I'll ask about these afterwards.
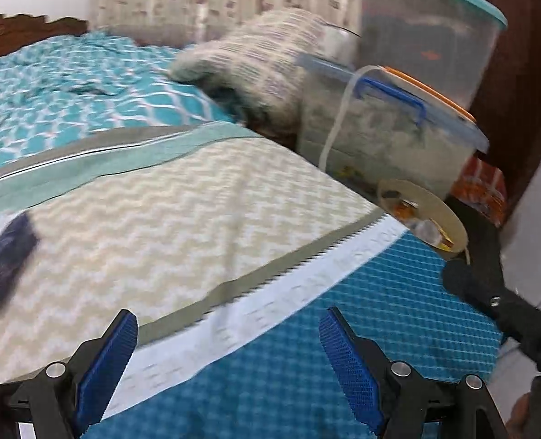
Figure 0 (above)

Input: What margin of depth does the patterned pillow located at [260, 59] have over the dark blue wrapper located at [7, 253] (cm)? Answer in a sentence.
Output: Compared with the dark blue wrapper located at [7, 253], the patterned pillow located at [260, 59] is farther from the lens by 44.8 cm.
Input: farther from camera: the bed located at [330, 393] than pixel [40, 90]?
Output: No
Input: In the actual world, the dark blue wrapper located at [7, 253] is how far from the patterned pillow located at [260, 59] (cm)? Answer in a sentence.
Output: The direct distance between the dark blue wrapper located at [7, 253] and the patterned pillow located at [260, 59] works out to 67.0 cm.
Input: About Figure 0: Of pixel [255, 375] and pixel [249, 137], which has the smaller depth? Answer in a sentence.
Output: Checking pixel [255, 375] against pixel [249, 137], the one with less depth is pixel [255, 375].
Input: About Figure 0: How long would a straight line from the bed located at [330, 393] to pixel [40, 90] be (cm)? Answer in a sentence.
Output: The distance of the bed located at [330, 393] from pixel [40, 90] is about 138.0 cm.
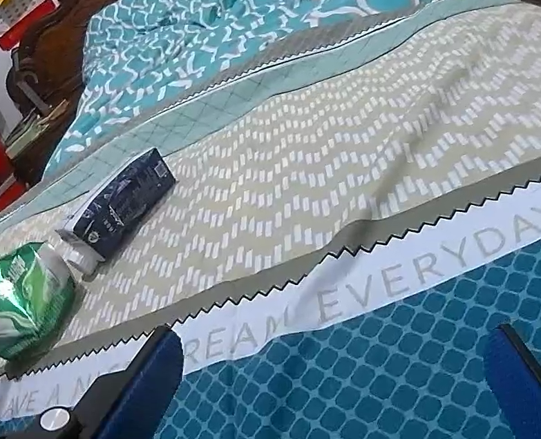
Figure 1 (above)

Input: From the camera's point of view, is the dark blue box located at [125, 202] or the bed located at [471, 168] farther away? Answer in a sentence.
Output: In this photo, of the bed located at [471, 168] and the dark blue box located at [125, 202], the more distant one is the dark blue box.
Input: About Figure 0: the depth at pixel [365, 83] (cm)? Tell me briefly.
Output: The depth of pixel [365, 83] is 50.1 cm.
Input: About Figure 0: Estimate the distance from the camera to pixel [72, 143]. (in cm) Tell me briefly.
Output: Pixel [72, 143] sits 41.7 cm from the camera.
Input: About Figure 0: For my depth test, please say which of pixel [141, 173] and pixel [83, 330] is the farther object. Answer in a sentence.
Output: As for pixel [141, 173] and pixel [83, 330], the farther away is pixel [141, 173].
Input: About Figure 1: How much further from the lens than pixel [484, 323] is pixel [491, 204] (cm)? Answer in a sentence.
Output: Behind pixel [484, 323], at a greater camera distance, sits pixel [491, 204], by 4.7 cm.
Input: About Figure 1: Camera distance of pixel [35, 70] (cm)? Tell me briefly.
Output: In camera coordinates, pixel [35, 70] has a depth of 189.7 cm.
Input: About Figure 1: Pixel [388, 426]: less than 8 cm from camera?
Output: No
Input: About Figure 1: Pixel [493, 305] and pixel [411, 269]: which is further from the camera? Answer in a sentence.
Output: Of pixel [493, 305] and pixel [411, 269], the more remote from the camera is pixel [411, 269].
